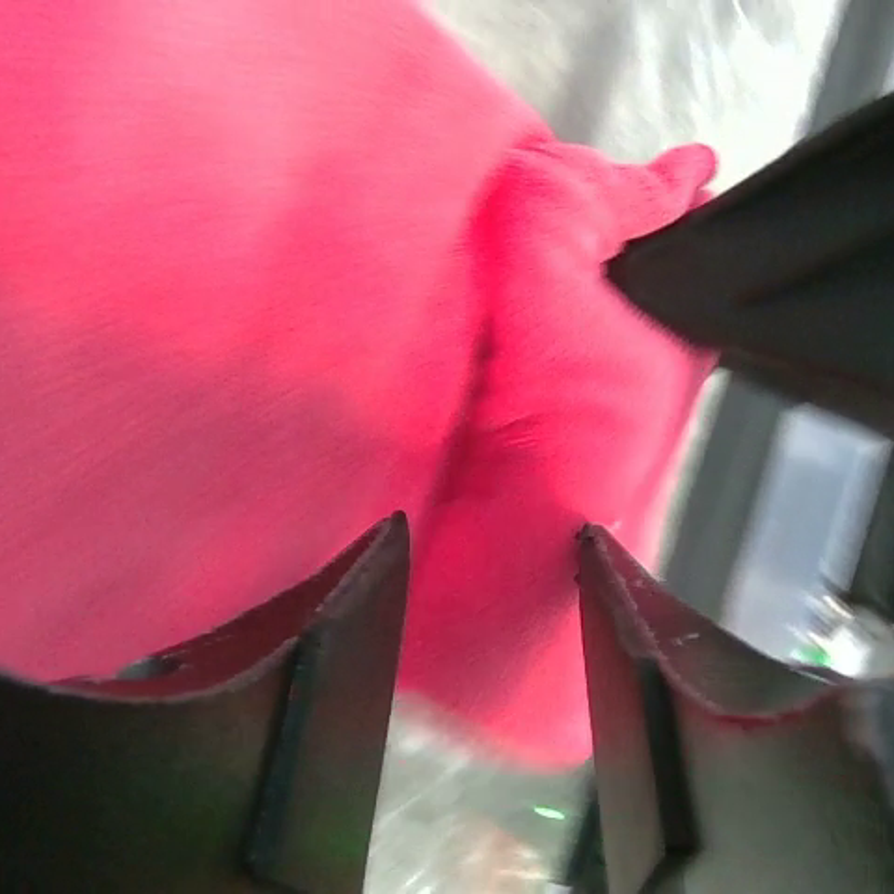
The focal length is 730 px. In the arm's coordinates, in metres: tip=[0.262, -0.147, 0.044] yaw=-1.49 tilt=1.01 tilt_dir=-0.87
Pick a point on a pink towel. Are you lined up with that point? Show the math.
Pink towel: pixel (270, 293)
Going straight down, the gripper lands at: (438, 516)
Gap right in the image: about -0.025 m
Gap up in the image: about 0.049 m
Image right, in the arm's axes = (cos(yaw), sin(yaw)) = (cos(-1.49), sin(-1.49)) = (0.081, -0.997)
Image up, in the arm's axes = (-sin(yaw), cos(yaw)) = (0.997, 0.081)
Move = gap right * image right + gap up * image up = -0.025 * (0.081, -0.997) + 0.049 * (0.997, 0.081) = (0.047, 0.029) m
Goal = tip + move = (0.262, -0.147) + (0.047, 0.029) = (0.309, -0.118) m
Length of the move = sqrt(0.047^2 + 0.029^2) = 0.055 m
Lined up (within 0.02 m)? 0.055 >= 0.02, so no
